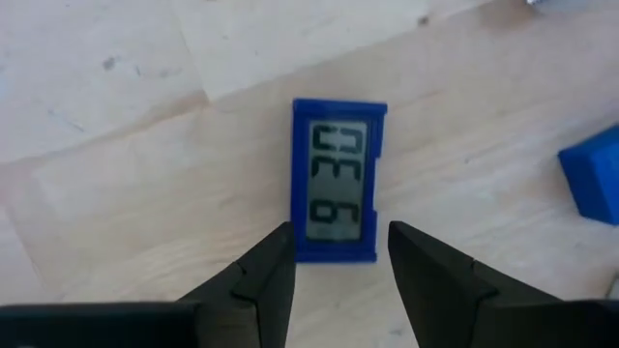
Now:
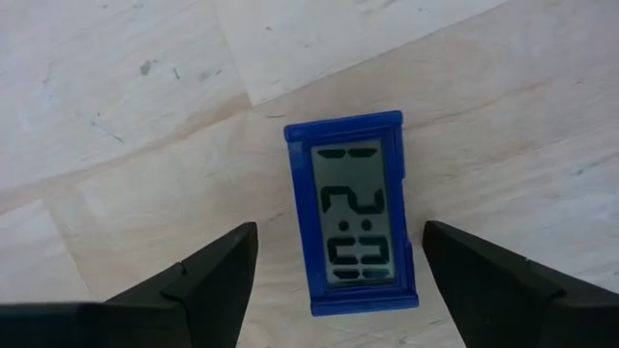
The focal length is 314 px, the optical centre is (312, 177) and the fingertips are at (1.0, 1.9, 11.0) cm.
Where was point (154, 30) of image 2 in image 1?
[117, 31]
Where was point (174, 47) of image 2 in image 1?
[137, 48]
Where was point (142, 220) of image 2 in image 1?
[100, 204]
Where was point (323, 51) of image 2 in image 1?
[271, 58]
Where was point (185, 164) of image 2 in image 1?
[144, 153]
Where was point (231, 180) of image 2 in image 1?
[189, 167]
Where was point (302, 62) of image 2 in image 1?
[253, 66]
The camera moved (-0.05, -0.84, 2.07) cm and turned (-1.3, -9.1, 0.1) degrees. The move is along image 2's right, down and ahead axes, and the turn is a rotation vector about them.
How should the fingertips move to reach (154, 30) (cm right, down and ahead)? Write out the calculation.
Same point in image 1: (117, 31)
Lens distortion: small
With the camera's turn undone = (117, 31) rotated by (1.3, 9.1, -0.1) degrees = (179, 35)
Disparity in x = 179 - 154 = 25 px
Pixels from centre = 179 - 312 = -133 px
Depth = (focal length × move right - pixels from centre × move ahead) / disparity = (314 × (-0.05) - (-133) × 2.07) / 25 = (-15.7 - (-275.31)) / 25 = 259.61 / 25 = 10.4 cm
Right of the camera = (x - centre x) × depth / focal length = (154 - 312) × 10.4 / 314 = -5.2 cm
Down from the camera = (y - centre y) × depth / focal length = (30 - 177) × 10.4 / 314 = -4.9 cm
From the fingertips = (right, down, depth) - fingertips = (-5.2, -4.9, 10.4) - (1.0, 1.9, 11.0) = (-6.2, -6.8, -0.6) cm
Is that point where the fingertips would close? no
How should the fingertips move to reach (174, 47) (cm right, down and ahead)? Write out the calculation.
Same point in image 1: (137, 48)
Lens distortion: small
With the camera's turn undone = (137, 48) rotated by (1.3, 9.1, -0.1) degrees = (196, 49)
Disparity in x = 196 - 174 = 22 px
Pixels from centre = 196 - 312 = -116 px
Depth = (focal length × move right - pixels from centre × move ahead) / disparity = (314 × (-0.05) - (-116) × 2.07) / 22 = (-15.7 - (-240.12)) / 22 = 224.42 / 22 = 10.2 cm
Right of the camera = (x - centre x) × depth / focal length = (174 - 312) × 10.2 / 314 = -4.5 cm
Down from the camera = (y - centre y) × depth / focal length = (47 - 177) × 10.2 / 314 = -4.2 cm
From the fingertips = (right, down, depth) - fingertips = (-4.5, -4.2, 10.2) - (1.0, 1.9, 11.0) = (-5.5, -6.1, -0.8) cm
Is that point where the fingertips would close? no
